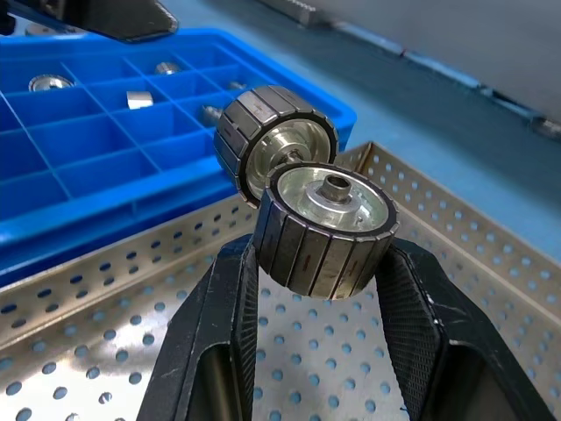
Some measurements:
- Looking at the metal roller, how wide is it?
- 1.3 in.
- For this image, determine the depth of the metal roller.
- 3.0 in.
